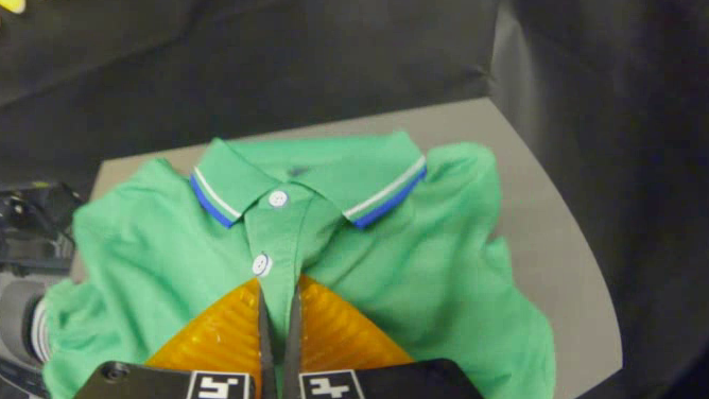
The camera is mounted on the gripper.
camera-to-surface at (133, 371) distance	2.5 inches
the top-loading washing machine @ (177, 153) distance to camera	not in view
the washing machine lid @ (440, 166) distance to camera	not in this picture
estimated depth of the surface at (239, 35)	19.5 inches
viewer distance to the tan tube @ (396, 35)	not in the image
